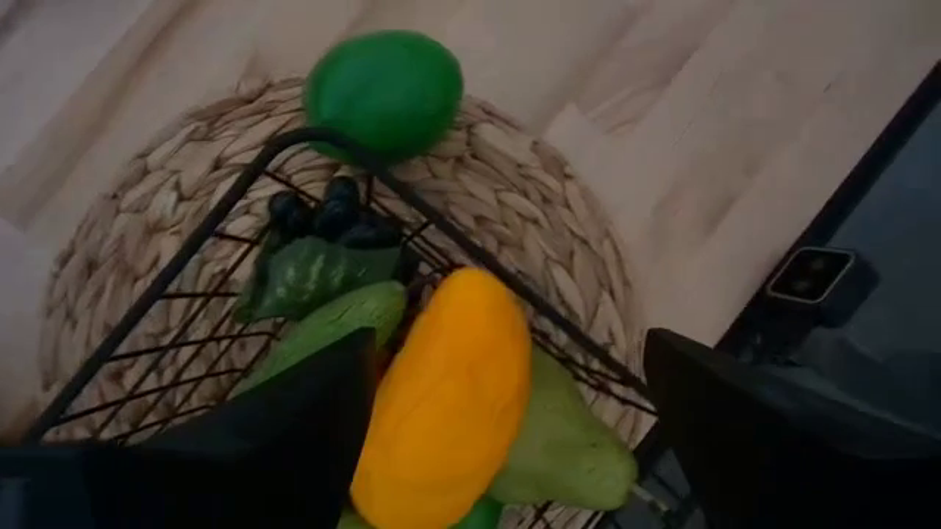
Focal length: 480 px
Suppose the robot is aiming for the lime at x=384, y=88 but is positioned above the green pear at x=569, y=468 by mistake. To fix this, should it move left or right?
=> left
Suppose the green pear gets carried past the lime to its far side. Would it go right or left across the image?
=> left
